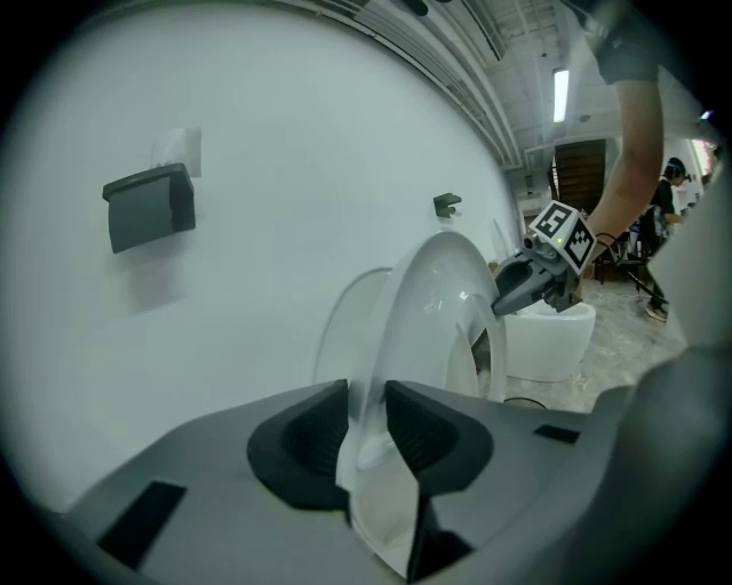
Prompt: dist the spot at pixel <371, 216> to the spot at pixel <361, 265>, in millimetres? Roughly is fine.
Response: 184

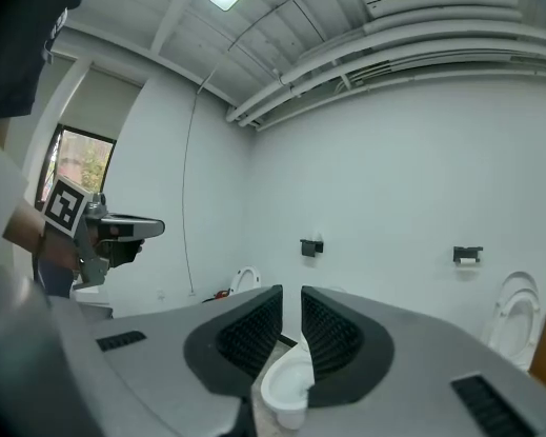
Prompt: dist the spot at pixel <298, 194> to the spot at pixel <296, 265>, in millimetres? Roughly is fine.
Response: 724

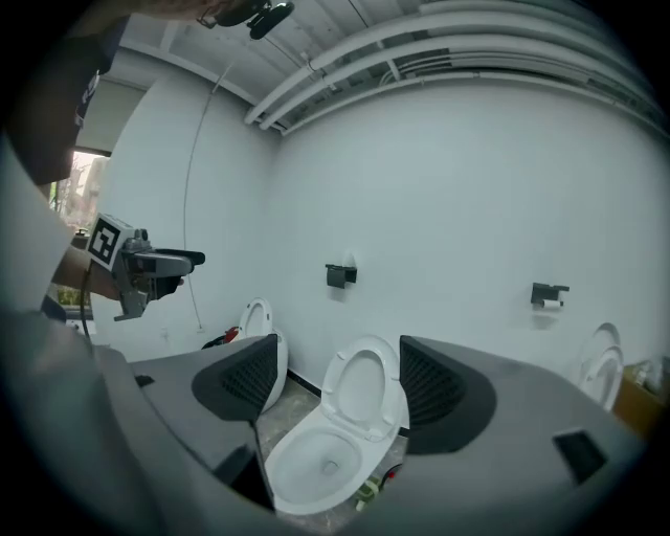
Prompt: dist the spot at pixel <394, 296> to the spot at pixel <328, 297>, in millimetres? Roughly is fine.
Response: 468

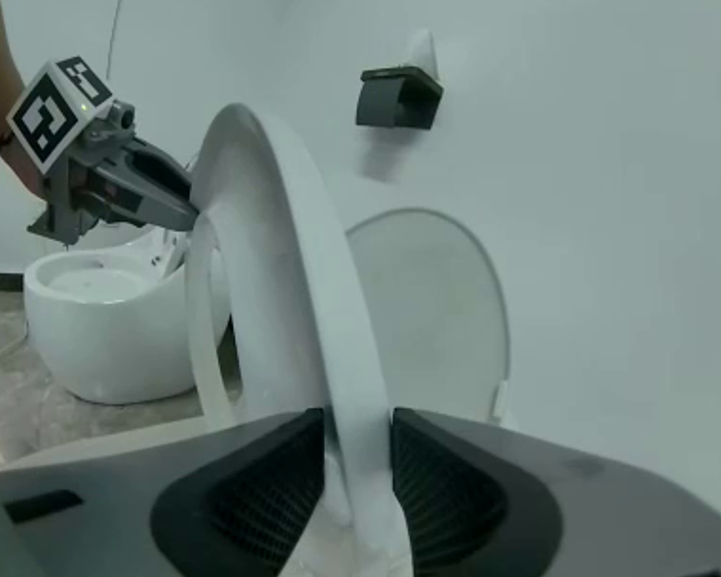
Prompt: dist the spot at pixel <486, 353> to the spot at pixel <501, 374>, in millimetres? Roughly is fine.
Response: 22

